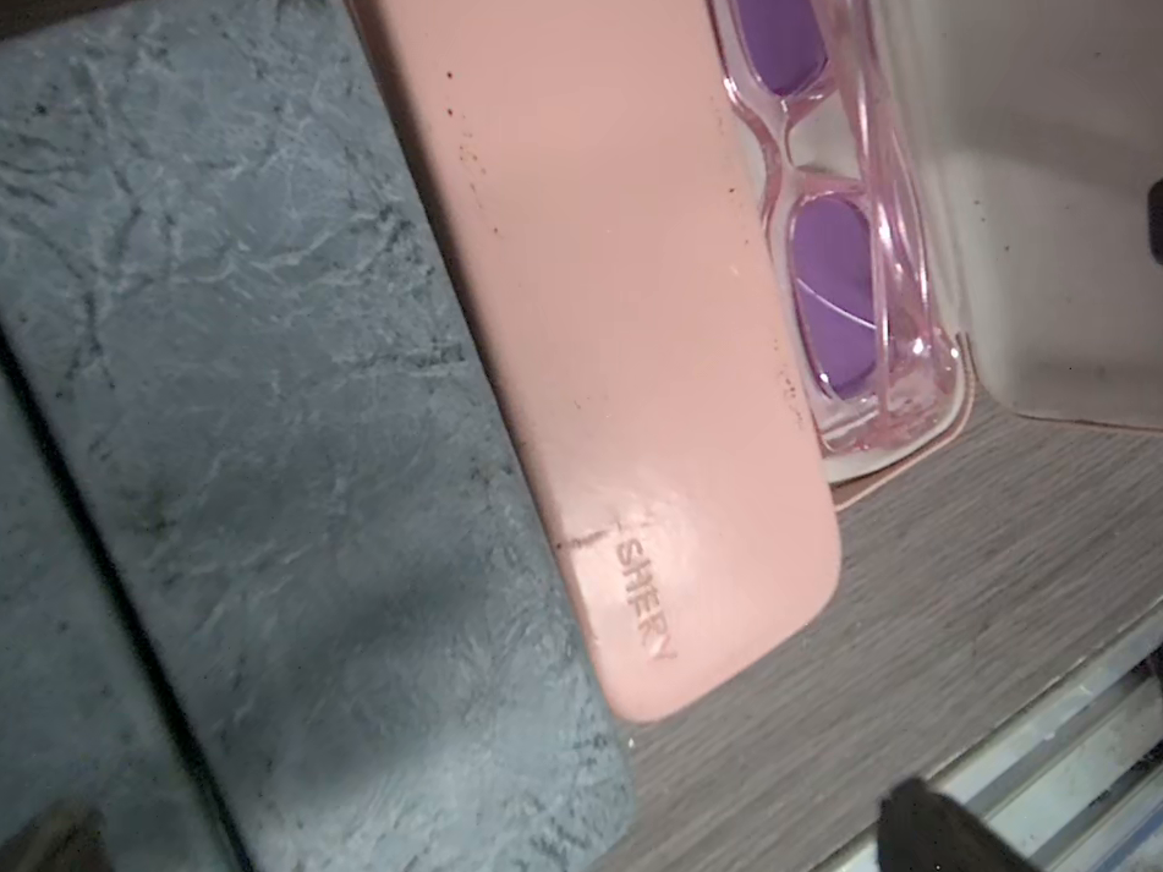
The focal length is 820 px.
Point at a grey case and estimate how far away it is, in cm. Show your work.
Position in the image: (164, 162)
Edges: (115, 564), (495, 405)
Apparent size = √((495 − 115)² + (564 − 405)²) = 412 px
Actual size ≈ 6.3 cm
Distance from the camera = focal length × actual size ÷ apparent size = 820 × 6.3 ÷ 412 = 12.5 cm
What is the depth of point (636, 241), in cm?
15.4
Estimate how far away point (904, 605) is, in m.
0.234
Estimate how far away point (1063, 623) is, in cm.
26.3
